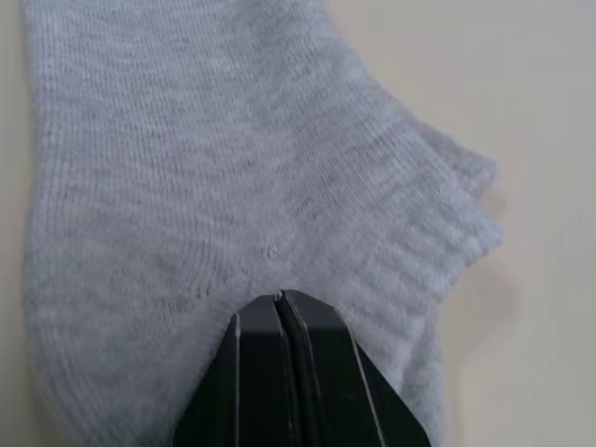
pixel <325, 330> camera depth	73 mm
pixel <436, 236> camera depth	97 mm
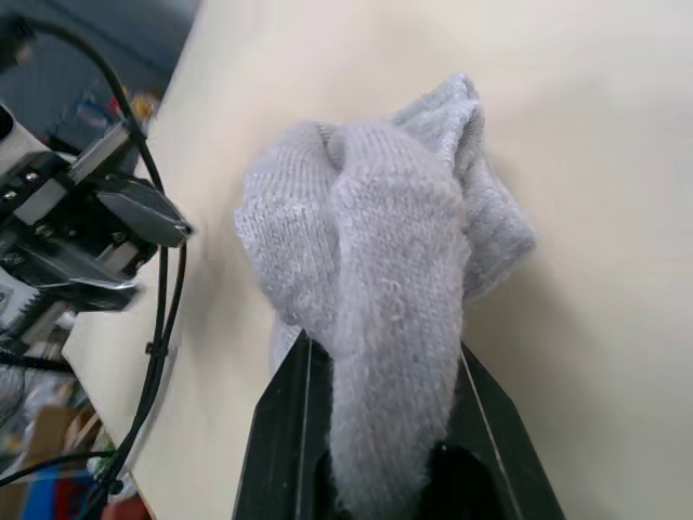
pixel <610, 442> camera depth	95 mm
pixel <55, 193> camera depth	181 mm
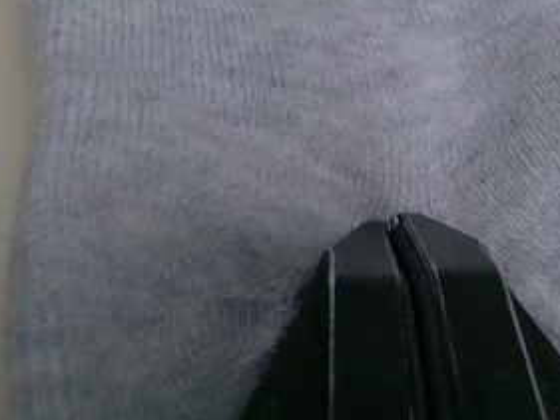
pixel <289, 92> camera depth	101 mm
pixel <206, 287> camera depth	88 mm
